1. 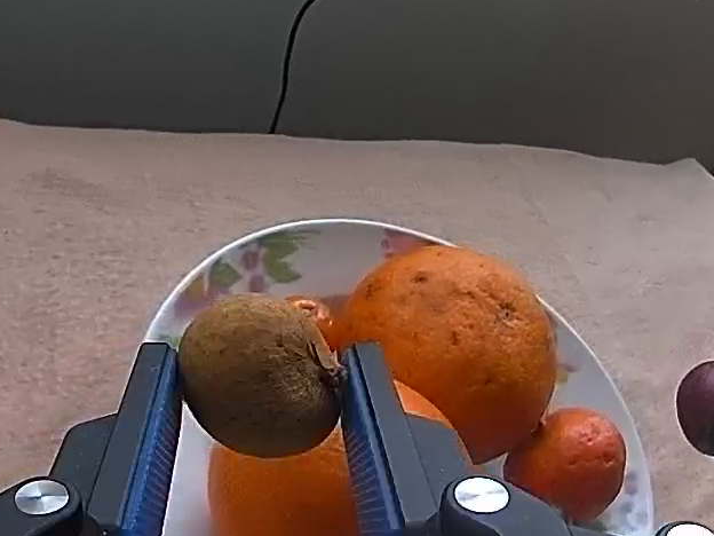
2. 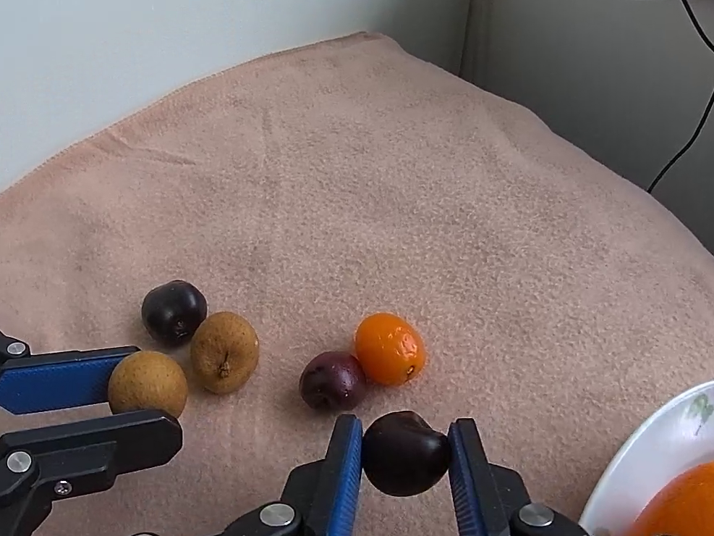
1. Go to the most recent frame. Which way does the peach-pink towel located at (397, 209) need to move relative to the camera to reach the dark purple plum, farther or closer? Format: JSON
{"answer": "closer"}
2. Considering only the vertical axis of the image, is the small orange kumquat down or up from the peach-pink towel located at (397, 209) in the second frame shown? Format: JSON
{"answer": "down"}
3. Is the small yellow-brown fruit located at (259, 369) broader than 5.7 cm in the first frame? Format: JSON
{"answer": false}
